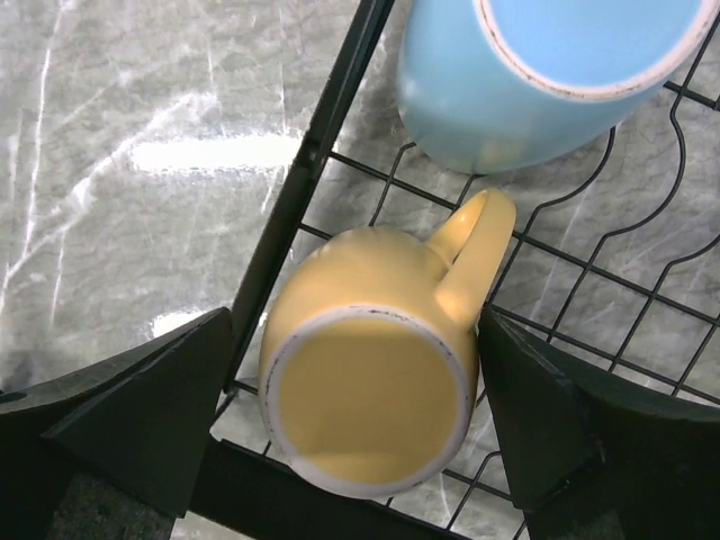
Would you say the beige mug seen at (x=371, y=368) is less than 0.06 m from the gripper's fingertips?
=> Yep.
